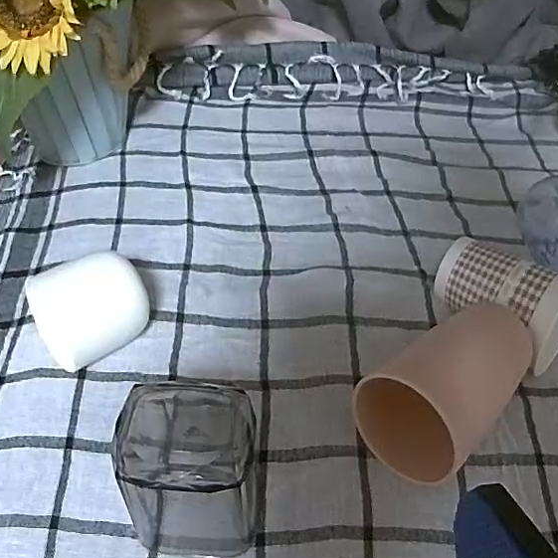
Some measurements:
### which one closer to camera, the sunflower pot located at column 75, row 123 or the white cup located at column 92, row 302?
The nearer one is the white cup.

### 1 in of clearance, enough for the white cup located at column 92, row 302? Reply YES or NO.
NO

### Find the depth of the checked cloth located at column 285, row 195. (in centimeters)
Roughly 53 cm.

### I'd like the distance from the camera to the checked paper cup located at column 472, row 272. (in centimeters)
It's 38 cm away.

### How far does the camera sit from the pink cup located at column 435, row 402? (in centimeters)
The pink cup located at column 435, row 402 sits about 29 cm away.

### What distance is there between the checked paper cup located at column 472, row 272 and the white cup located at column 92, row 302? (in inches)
Around 10 in, point to point.

